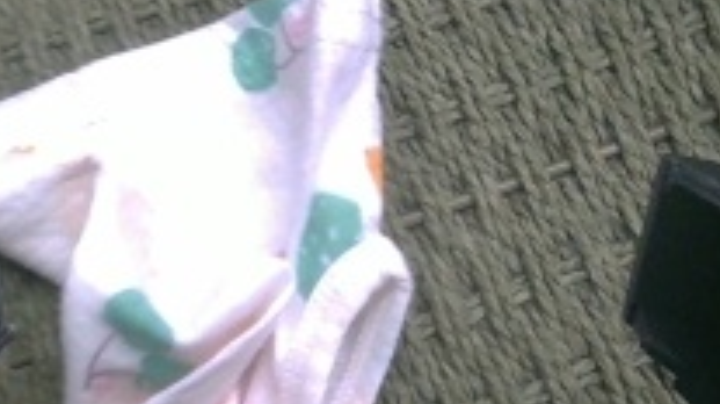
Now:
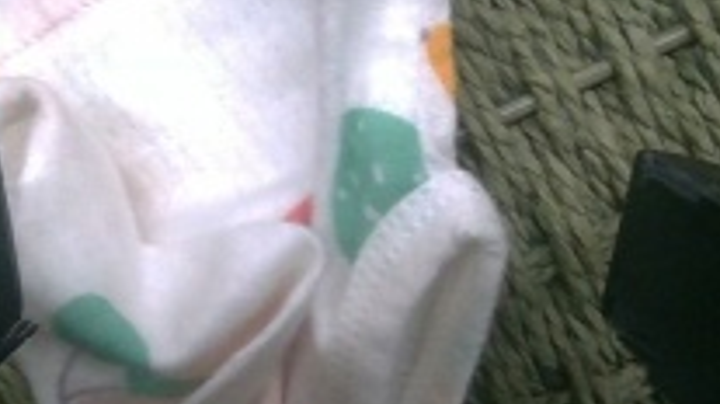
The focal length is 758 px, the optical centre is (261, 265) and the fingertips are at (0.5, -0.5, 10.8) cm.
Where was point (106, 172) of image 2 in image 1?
[136, 222]
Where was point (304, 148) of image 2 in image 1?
[273, 225]
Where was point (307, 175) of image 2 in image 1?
[277, 240]
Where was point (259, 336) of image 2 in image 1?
[242, 336]
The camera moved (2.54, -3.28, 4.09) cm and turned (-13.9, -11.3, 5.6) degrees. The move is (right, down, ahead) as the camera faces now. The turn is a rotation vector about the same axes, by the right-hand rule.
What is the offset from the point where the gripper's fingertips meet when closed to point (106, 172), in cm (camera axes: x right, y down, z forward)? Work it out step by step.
Match in image 1: (136, 222)
Lens distortion: small
With the camera's turn undone = (136, 222) rotated by (13.9, 11.3, -5.6) degrees = (272, 38)
Parallax in x = 272 - 106 = 166 px
Pixels from centre = 272 - 261 = 11 px
Depth = (focal length · move right - pixels from centre · move ahead) / parallax = (758 · 2.54 - 11 · 4.09) / 166 = (1925.32 - 44.99) / 166 = 1880.33 / 166 = 11.3 cm
Right of the camera = (x - centre x) · depth / focal length = (106 - 261) · 11.3 / 758 = -2.3 cm
Down from the camera = (y - centre y) · depth / focal length = (172 - 265) · 11.3 / 758 = -1.4 cm
From the fingertips = (right, down, depth) - fingertips = (-2.3, -1.4, 11.3) - (0.5, -0.5, 10.8) = (-2.8, -0.9, 0.5) cm
Would closing now pinch that exact spot? maybe
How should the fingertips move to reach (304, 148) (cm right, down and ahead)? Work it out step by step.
Match in image 1: (273, 225)
Lens distortion: small
With the camera's turn undone = (273, 225) rotated by (13.9, 11.3, -5.6) degrees = (416, 22)
Parallax in y = 22 - 148 = -126 px
Pixels from centre = 22 - 265 = -243 px
Depth = (focal length · move down - pixels from centre · move ahead) / parallax = (758 · (-3.28) - (-243) · 4.09) / (-126) = (-2486.24 - (-993.87)) / (-126) = -1492.37 / (-126) = 11.8 cm
Right of the camera = (x - centre x) · depth / focal length = (304 - 261) · 11.8 / 758 = 0.7 cm
Down from the camera = (y - centre y) · depth / focal length = (148 - 265) · 11.8 / 758 = -1.8 cm
From the fingertips = (right, down, depth) - fingertips = (0.7, -1.8, 11.8) - (0.5, -0.5, 10.8) = (0.2, -1.3, 1.0) cm
Would closing now pinch that exact spot? maybe
